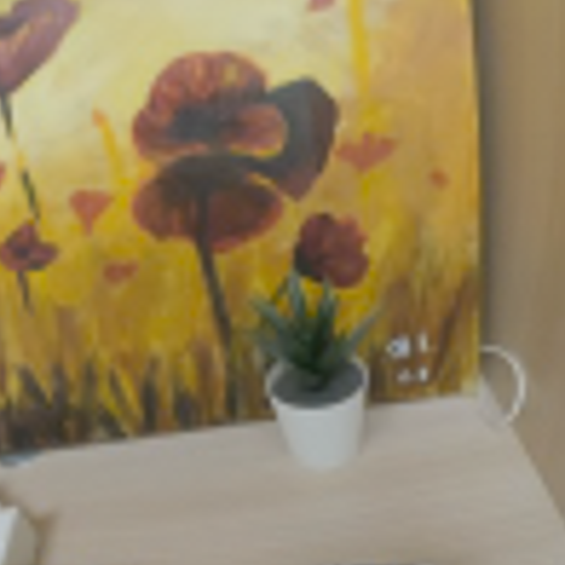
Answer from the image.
Q1. Is the point at (x=141, y=481) out past 0.16 m from the camera? Answer yes or no.
A1. yes

Q2. What depth does the camera see the point at (x=406, y=343) at in metres?
A2. The range from the camera to the point at (x=406, y=343) is 0.324 m.

Q3. Tell me the distance from the camera to the point at (x=366, y=435). Measure in metres.
A3. From the viewpoint of this photo, the point at (x=366, y=435) is 0.321 m away.

Q4. Compared with the point at (x=562, y=129), is the point at (x=112, y=170) closer to the camera? Answer yes or no.
A4. no

Q5. Find the distance between the point at (x=106, y=279) and the camera. Measure in metres.
A5. The estimated depth of the point at (x=106, y=279) from the camera is 0.310 m.

Q6. how far away is the point at (x=383, y=193) from the camera in this shot
Measure in metres.
A6. The camera is separated from the point at (x=383, y=193) by 0.297 m.

Q7. Can you estimate how far the point at (x=141, y=481) is from the point at (x=406, y=343) in metres?
A7. The Euclidean distance from the point at (x=406, y=343) to the point at (x=141, y=481) measures 0.201 m.

